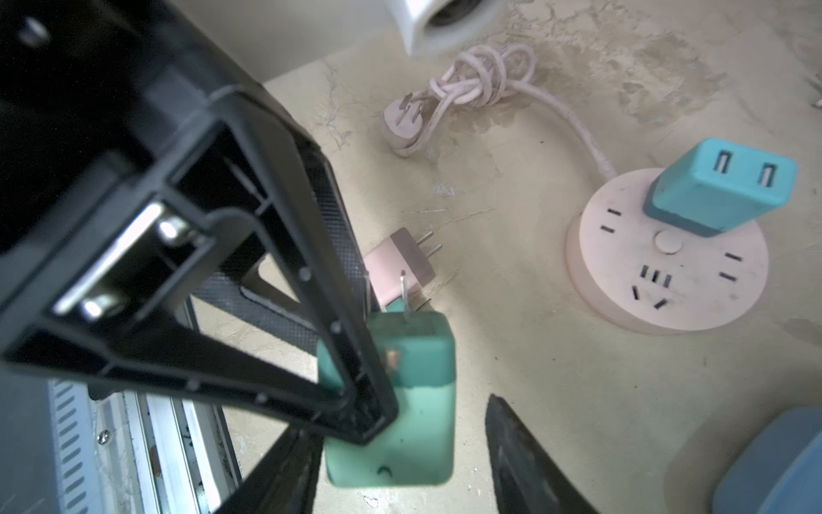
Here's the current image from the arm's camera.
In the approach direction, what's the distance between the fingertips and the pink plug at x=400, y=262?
12 cm more.
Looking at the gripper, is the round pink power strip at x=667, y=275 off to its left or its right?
My answer: right.
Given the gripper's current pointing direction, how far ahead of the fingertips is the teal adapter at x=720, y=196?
Looks like 8 cm.
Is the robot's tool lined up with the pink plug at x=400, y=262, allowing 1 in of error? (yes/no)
Yes
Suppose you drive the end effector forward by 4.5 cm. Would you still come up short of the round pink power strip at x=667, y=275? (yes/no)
Yes
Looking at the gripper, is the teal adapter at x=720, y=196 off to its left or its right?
That's right.
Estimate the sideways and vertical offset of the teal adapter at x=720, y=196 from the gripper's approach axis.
Go 16 cm right and 5 cm up.
